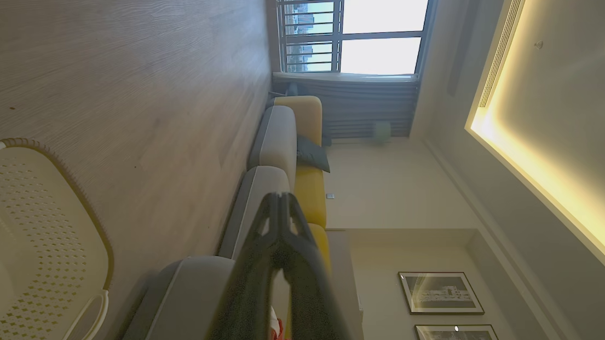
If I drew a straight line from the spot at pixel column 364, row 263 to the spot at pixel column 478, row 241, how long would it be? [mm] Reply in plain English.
The spot at pixel column 364, row 263 and the spot at pixel column 478, row 241 are 1234 mm apart.
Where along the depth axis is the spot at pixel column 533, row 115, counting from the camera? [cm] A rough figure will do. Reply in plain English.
From where the picture was taken, the spot at pixel column 533, row 115 is about 293 cm away.
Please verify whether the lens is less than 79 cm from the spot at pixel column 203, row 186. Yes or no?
no
